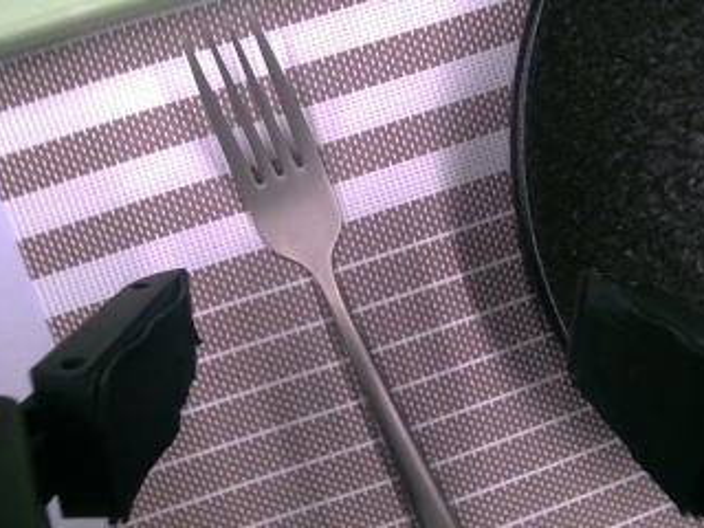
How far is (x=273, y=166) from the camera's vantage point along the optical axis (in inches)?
5.28

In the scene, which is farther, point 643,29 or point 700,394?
point 643,29

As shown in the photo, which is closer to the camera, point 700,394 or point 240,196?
point 700,394

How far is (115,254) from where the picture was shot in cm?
13.1

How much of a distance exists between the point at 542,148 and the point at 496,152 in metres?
0.021

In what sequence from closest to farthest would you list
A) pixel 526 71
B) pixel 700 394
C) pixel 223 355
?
pixel 700 394, pixel 526 71, pixel 223 355

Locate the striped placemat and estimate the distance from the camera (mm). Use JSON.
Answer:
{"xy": [203, 141], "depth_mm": 131}

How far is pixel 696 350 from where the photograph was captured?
67 mm

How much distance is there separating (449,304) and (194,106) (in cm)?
9.1

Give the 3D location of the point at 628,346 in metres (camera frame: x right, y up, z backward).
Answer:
(0.046, -0.014, -0.080)

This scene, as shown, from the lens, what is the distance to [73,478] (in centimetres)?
6.2

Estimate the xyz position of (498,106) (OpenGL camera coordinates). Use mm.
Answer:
(42, 45, -139)

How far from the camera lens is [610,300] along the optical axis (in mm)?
83

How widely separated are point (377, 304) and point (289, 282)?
0.026 meters

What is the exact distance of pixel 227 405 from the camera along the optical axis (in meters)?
0.137

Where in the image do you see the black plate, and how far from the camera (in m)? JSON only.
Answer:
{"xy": [674, 141], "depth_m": 0.133}

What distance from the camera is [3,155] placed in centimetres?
12.6

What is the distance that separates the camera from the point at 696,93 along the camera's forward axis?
0.434ft

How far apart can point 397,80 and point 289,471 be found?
11.8cm

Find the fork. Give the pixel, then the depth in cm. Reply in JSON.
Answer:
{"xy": [313, 254], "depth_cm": 13.5}
